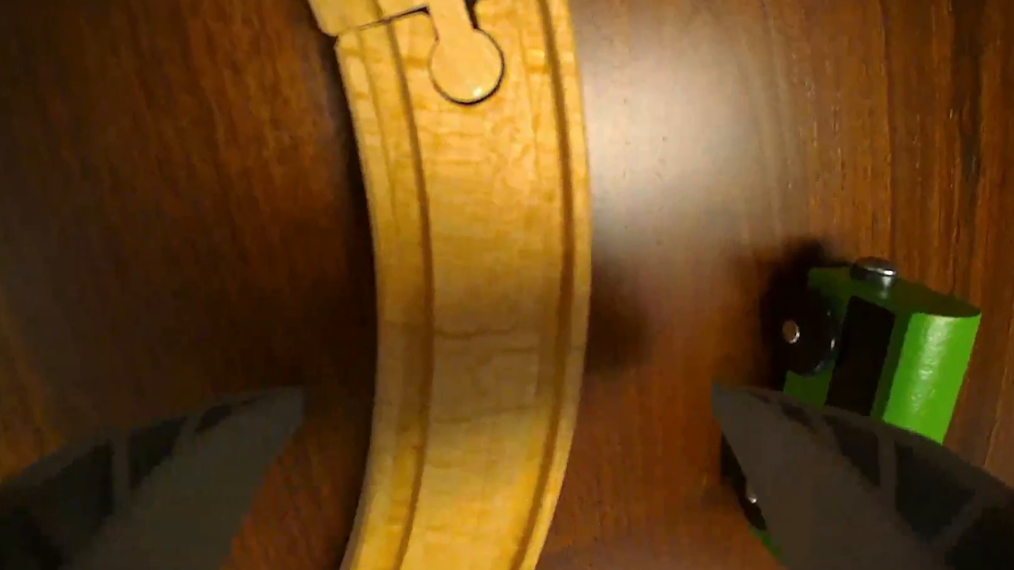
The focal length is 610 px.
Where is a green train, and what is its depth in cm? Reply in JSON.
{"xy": [897, 352], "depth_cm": 10.9}
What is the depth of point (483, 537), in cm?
12.3
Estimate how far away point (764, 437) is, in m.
0.096
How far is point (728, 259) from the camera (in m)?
0.135
